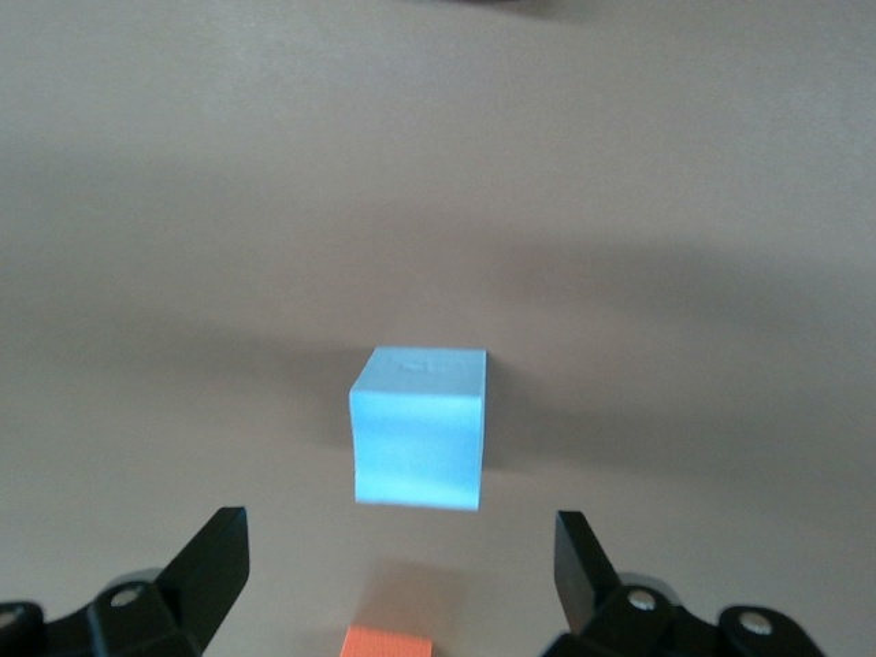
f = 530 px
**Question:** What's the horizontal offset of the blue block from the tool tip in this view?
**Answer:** 2 mm right

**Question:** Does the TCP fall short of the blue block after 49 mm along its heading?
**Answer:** Yes

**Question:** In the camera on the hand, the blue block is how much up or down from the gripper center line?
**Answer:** 5 mm up

